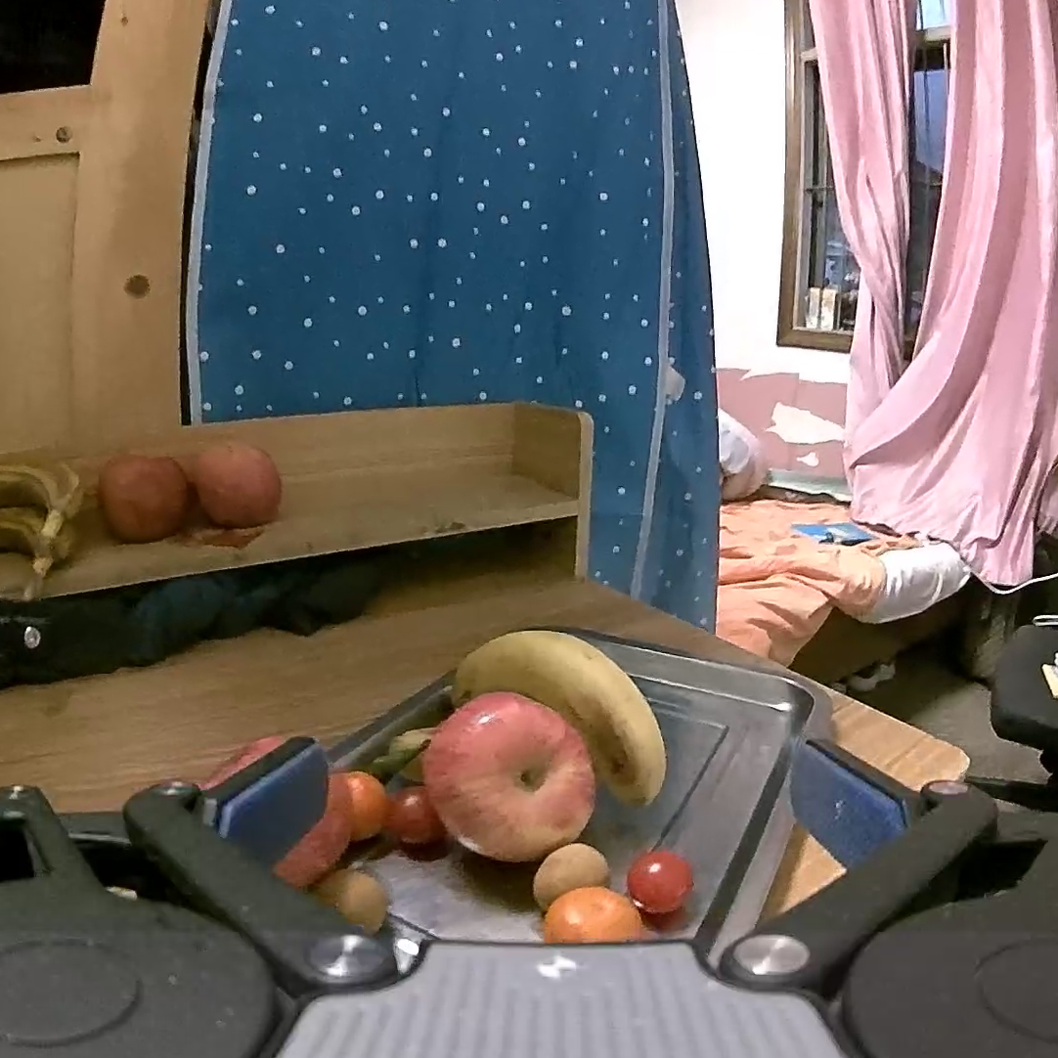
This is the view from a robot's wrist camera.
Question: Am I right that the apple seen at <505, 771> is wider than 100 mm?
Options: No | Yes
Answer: No

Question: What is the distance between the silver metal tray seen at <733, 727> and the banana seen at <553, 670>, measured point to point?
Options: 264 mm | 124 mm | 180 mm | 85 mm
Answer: 124 mm

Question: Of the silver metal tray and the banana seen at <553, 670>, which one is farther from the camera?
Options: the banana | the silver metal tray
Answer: the silver metal tray

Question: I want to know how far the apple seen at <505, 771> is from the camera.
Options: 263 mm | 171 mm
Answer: 263 mm

